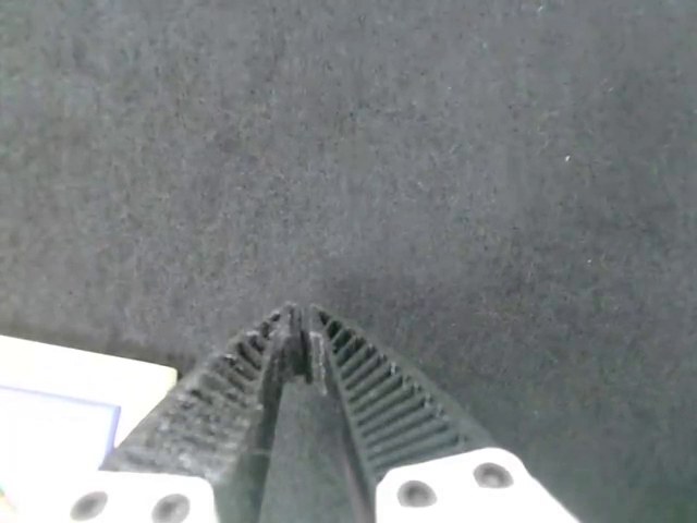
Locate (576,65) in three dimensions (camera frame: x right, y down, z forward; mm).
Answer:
(72, -58, 152)

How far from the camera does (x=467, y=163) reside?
0.148m

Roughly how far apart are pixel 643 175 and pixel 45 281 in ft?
0.583

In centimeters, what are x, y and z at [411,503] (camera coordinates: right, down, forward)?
(1.0, 3.7, 7.4)

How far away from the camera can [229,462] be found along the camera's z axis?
3.10 inches

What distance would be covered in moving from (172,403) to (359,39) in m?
0.116

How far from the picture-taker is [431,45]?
151 millimetres

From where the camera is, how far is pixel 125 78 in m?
0.147

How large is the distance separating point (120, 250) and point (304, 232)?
0.053 metres

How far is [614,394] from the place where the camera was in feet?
0.468

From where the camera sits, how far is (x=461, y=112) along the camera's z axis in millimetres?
150

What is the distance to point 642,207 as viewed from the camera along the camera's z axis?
0.487ft

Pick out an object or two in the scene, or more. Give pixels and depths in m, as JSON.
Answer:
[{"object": "tray", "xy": [65, 402], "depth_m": 0.132}]

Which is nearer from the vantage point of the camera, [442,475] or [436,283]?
[442,475]

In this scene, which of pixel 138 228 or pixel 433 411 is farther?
pixel 138 228

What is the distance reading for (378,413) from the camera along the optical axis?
0.299ft

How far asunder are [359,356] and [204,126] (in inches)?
3.33
